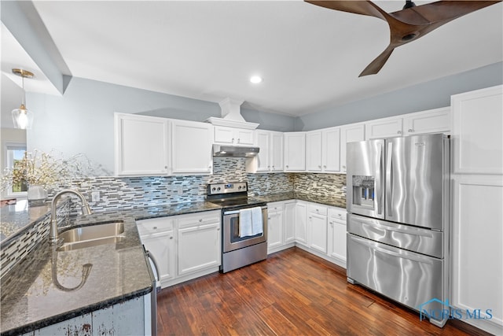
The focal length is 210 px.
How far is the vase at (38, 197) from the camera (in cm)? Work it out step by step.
Edges: (37, 185), (37, 206)
Physical size ≈ 20.1 cm
Apparent size = 206 − 185 = 21 px
Distance from the camera = focal length × physical size / apparent size = 210 × 20.1 / 21 = 201.0 cm
